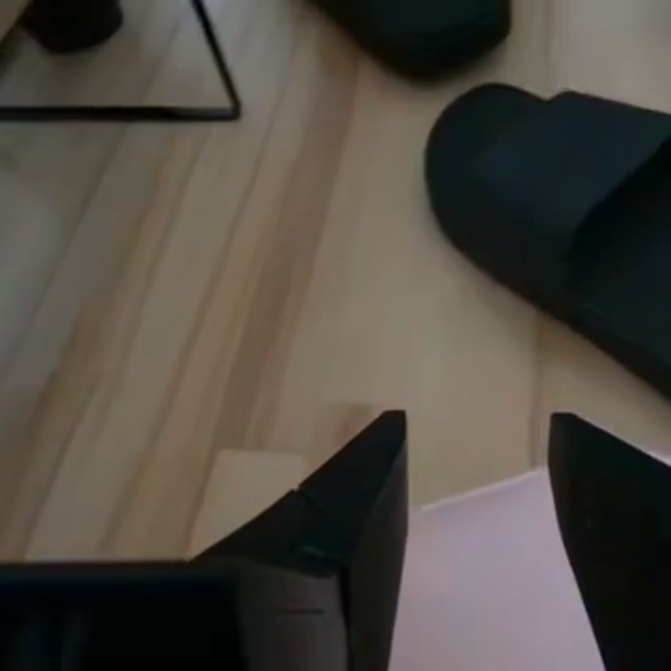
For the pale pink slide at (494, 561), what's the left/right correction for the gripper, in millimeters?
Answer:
In the left-right direction, the pale pink slide at (494, 561) is displaced from the claw by 15 millimeters right.
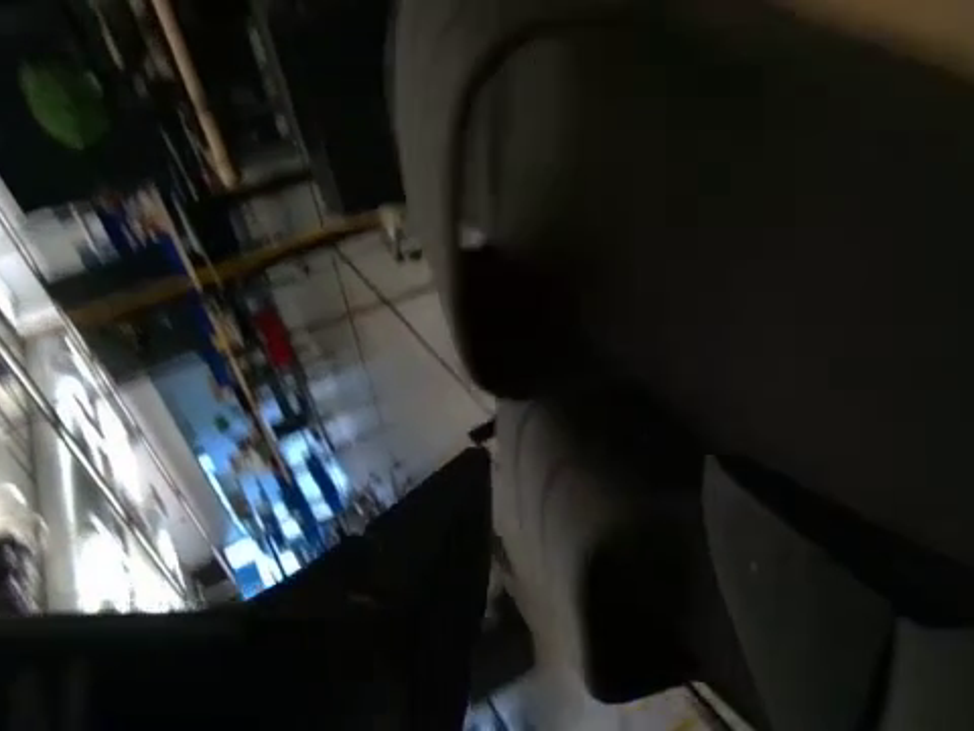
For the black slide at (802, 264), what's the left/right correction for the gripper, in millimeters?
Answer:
In the left-right direction, the black slide at (802, 264) is displaced from the claw by 33 millimeters right.
